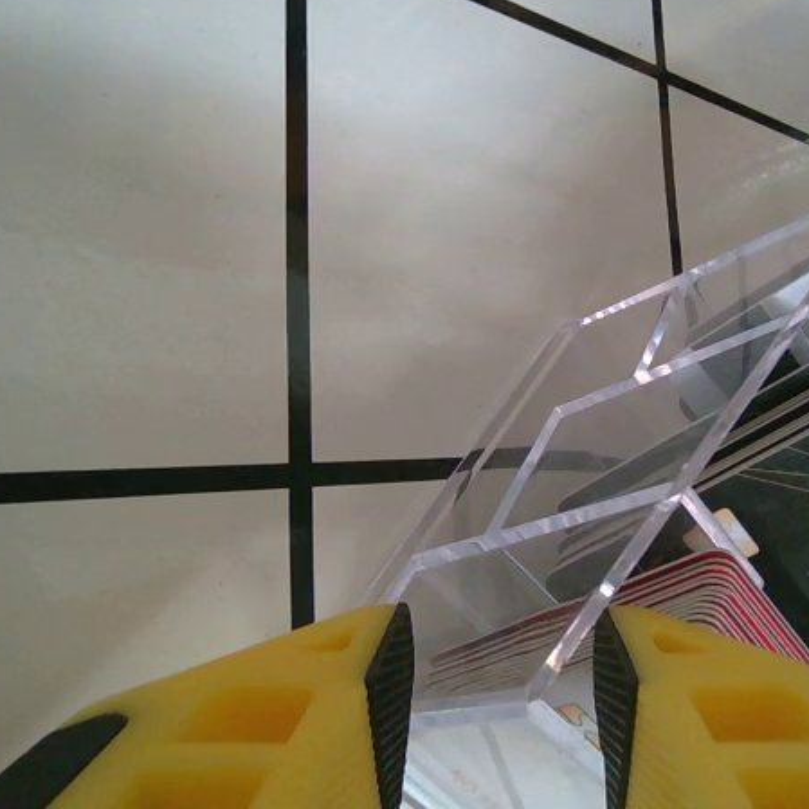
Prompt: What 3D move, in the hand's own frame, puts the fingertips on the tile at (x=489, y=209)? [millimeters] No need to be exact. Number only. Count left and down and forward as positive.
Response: [3, -38, 78]

